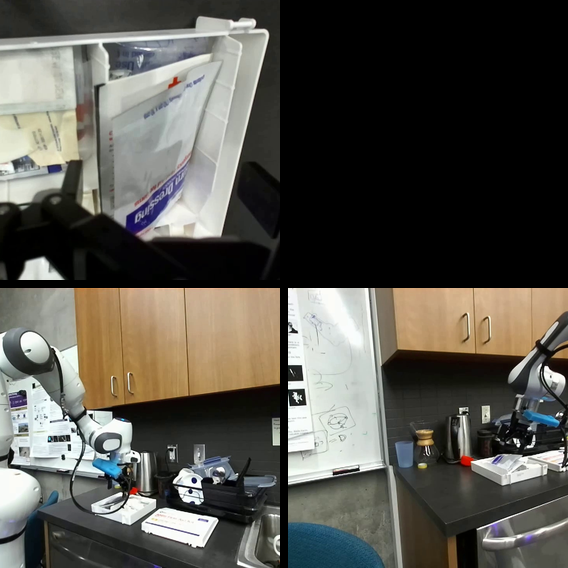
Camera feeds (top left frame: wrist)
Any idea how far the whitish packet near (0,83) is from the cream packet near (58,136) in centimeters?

5.0 cm

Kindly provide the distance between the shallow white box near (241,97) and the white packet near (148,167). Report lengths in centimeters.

9.7 cm

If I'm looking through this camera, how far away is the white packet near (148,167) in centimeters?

20.8 cm

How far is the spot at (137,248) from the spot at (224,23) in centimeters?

16.6 cm

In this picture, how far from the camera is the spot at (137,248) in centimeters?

8.2 cm

